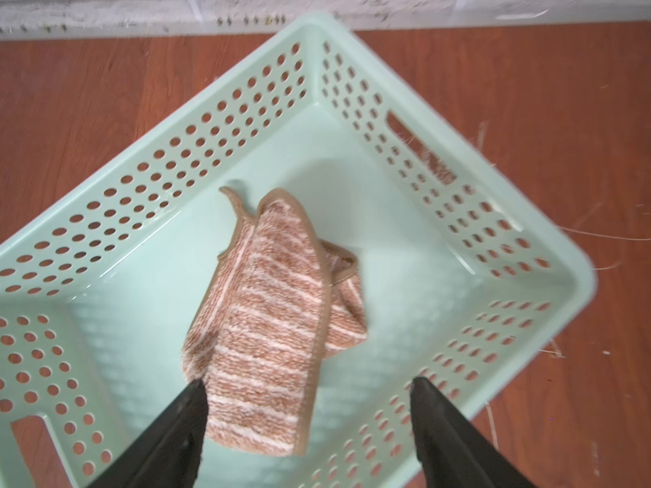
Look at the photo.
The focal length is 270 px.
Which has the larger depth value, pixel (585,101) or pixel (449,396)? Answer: pixel (585,101)
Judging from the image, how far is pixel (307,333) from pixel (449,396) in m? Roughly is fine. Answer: approx. 0.10 meters
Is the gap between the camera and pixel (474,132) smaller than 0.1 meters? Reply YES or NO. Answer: NO
